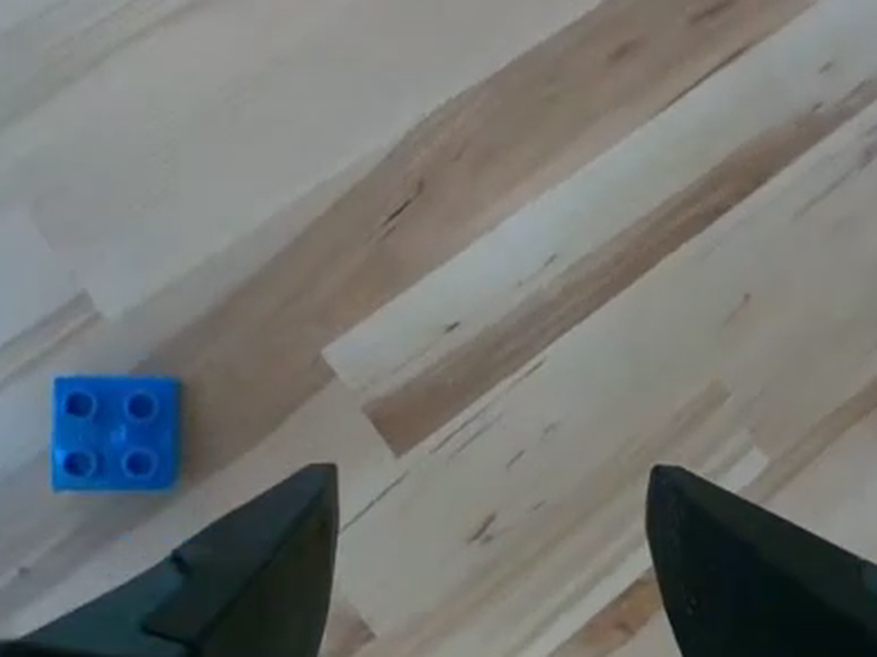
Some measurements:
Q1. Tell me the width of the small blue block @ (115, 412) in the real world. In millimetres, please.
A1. 33

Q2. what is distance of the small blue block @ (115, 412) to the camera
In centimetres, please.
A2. 20.0

